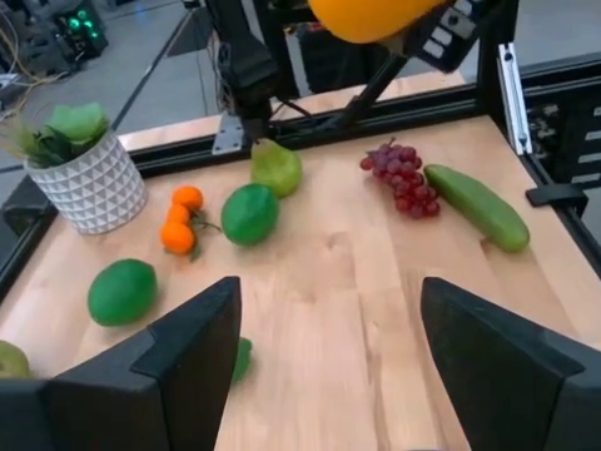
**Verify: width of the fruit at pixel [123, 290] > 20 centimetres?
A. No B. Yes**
A

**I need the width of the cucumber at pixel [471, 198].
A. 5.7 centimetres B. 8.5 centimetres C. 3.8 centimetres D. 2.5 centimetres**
C

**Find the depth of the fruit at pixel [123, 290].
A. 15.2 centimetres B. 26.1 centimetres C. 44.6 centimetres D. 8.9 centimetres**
C

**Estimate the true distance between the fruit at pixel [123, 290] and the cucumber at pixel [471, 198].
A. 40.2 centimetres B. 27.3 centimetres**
A

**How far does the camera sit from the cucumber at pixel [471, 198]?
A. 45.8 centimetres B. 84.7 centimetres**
A

